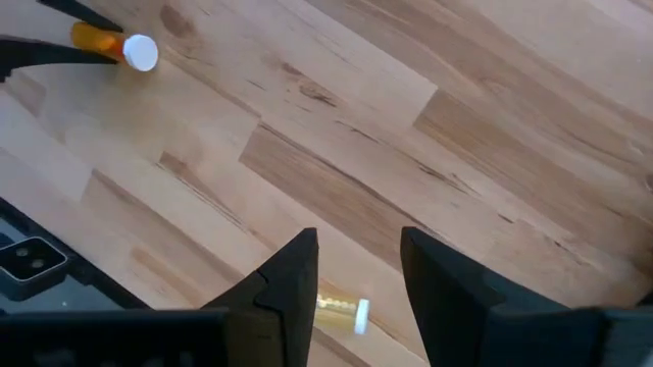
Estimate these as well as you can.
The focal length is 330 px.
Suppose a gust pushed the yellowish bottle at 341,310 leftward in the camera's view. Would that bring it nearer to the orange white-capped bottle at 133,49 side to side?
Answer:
yes
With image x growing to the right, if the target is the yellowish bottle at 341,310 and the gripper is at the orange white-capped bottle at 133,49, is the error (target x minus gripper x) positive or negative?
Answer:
positive
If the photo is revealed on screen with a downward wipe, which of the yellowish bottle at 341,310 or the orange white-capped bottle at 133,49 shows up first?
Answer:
the orange white-capped bottle
